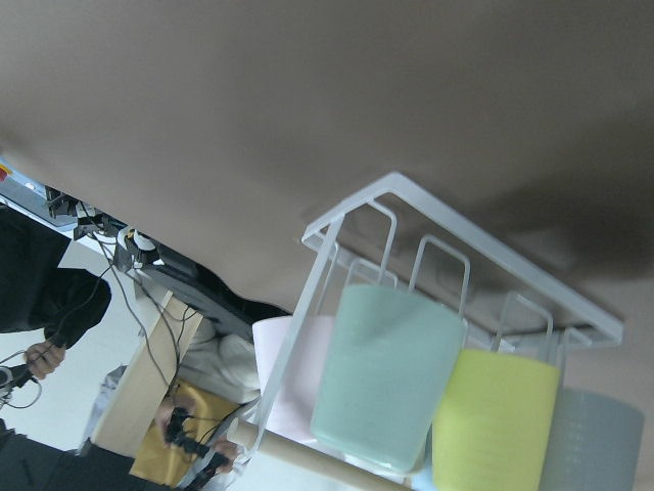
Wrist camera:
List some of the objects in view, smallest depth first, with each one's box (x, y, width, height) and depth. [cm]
1. light green cup: [311, 284, 155, 190]; 24.1 cm
2. yellow cup: [432, 350, 127, 141]; 26.2 cm
3. gray cup: [540, 389, 104, 102]; 27.8 cm
4. pink cup: [252, 316, 82, 128]; 32.2 cm
5. white metal cup rack: [249, 173, 374, 279]; 34.9 cm

